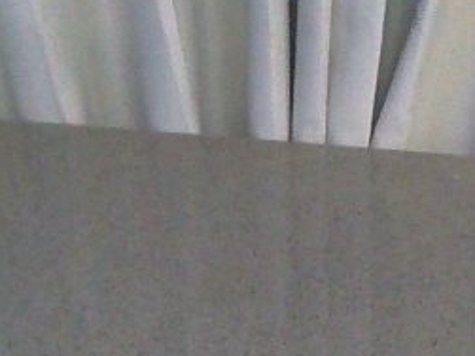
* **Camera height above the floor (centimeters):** 30
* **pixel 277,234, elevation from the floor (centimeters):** 0
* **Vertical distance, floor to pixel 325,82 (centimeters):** 6
